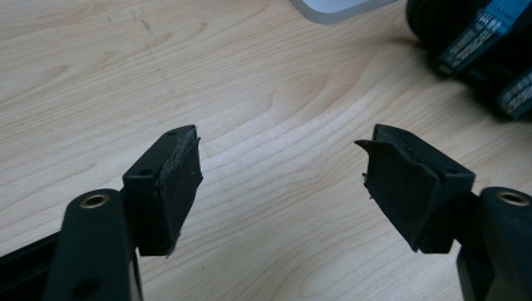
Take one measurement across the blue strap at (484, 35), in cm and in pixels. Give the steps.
Physical size ≈ 2.1 cm
Edge pixels: (472, 23), (493, 44)
Apparent size = sqrt((493 - 472)^2 + (44 - 23)^2) = 30 px
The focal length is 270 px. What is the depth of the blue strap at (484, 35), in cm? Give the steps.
Distance = focal length * physical size / apparent size = 270 * 2.1 / 30 = 18.9 cm
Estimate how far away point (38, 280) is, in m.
0.061
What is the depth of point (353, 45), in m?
0.243
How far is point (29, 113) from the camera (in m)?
0.191
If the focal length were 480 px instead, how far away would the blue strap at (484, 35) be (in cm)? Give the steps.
Distance = focal length * physical size / apparent size = 480 * 2.1 / 30 = 33.6 cm
